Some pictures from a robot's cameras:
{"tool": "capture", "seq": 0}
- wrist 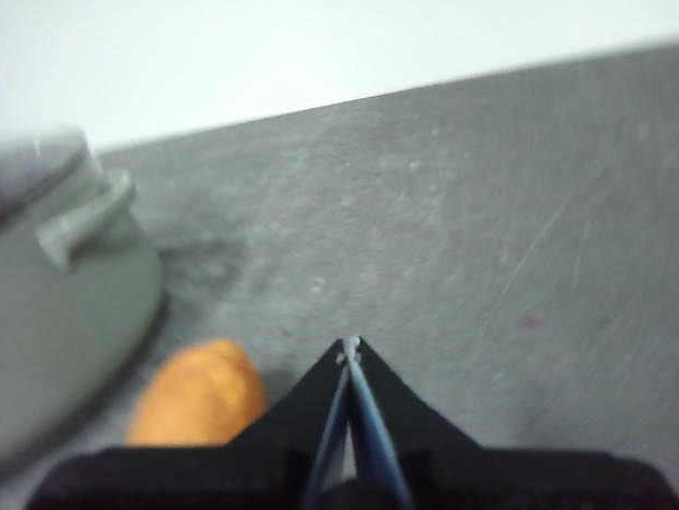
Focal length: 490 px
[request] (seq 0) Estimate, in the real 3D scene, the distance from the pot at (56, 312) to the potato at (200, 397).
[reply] About 128 millimeters
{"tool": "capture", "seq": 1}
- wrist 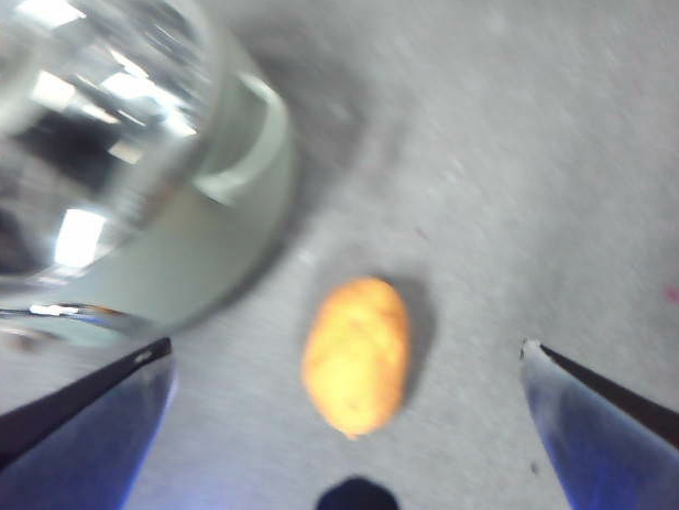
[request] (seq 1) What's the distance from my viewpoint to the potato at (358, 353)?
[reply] About 289 millimeters
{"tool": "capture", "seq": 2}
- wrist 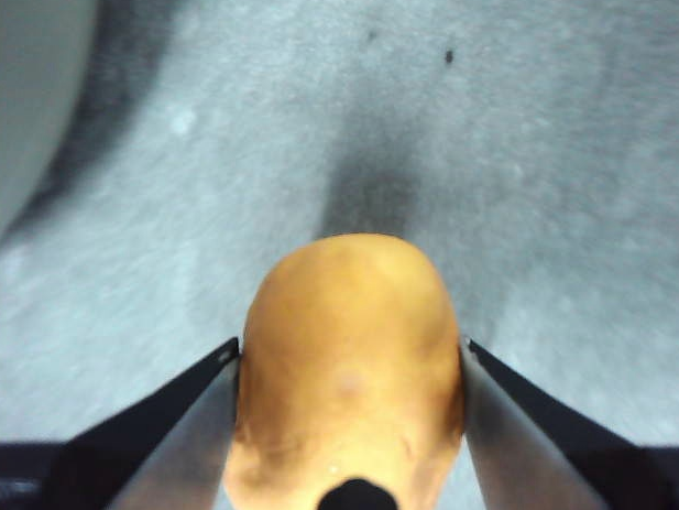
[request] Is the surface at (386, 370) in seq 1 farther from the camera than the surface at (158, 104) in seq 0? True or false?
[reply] False
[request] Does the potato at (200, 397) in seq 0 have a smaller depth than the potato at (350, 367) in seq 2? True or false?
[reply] False
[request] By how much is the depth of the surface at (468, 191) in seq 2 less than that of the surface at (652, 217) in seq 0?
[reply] 179 millimeters
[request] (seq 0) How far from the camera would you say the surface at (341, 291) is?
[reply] About 370 millimeters
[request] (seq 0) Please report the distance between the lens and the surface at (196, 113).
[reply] About 856 millimeters
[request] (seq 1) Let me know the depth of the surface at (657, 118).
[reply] About 331 millimeters
